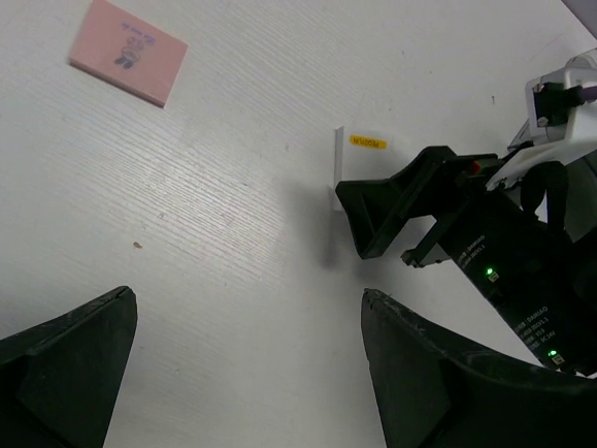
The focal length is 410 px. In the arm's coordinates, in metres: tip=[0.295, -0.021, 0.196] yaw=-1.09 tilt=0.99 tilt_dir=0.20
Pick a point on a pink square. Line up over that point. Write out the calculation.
Pink square: at (119, 49)
Where the gripper would land: (164, 282)
Gap right in the picture ≈ -0.039 m
Gap up in the picture ≈ 0.176 m
Picture right, in the arm's axes = (cos(yaw), sin(yaw)) = (cos(-1.09), sin(-1.09)) = (0.462, -0.887)
Picture up, in the arm's axes = (-sin(yaw), cos(yaw)) = (0.887, 0.462)
Move = gap right * picture right + gap up * picture up = -0.039 * (0.462, -0.887) + 0.176 * (0.887, 0.462) = (0.138, 0.116) m
New position = tip + move = (0.295, -0.021) + (0.138, 0.116) = (0.433, 0.095) m
Distance to move = sqrt(0.138^2 + 0.116^2) = 0.180 m
Lined up already (within 0.02 m)? 0.180 >= 0.02, so no
